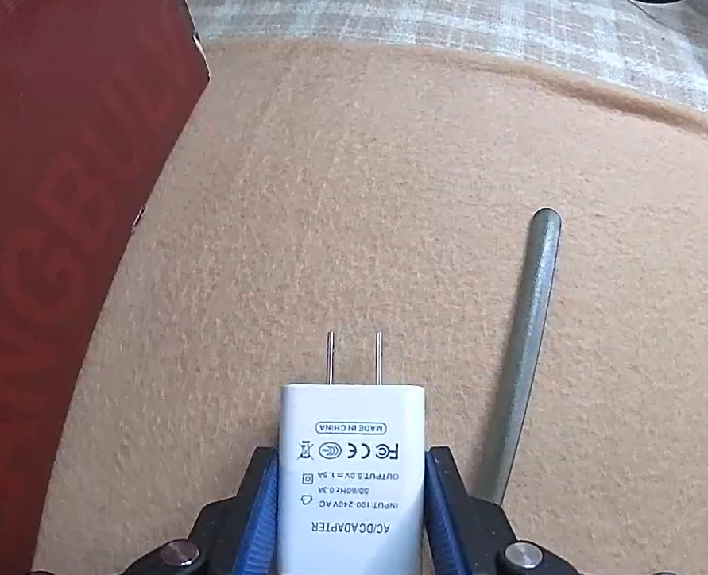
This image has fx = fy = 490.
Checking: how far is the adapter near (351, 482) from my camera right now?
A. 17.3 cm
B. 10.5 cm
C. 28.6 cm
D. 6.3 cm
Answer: B. 10.5 cm
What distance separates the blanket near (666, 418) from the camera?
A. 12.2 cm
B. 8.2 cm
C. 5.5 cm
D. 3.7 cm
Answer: A. 12.2 cm
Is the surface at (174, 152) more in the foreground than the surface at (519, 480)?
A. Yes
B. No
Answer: B. No
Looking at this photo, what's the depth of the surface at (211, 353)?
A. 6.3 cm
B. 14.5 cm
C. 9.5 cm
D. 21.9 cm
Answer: B. 14.5 cm
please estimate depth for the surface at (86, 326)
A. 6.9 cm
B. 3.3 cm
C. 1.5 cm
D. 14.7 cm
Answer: D. 14.7 cm
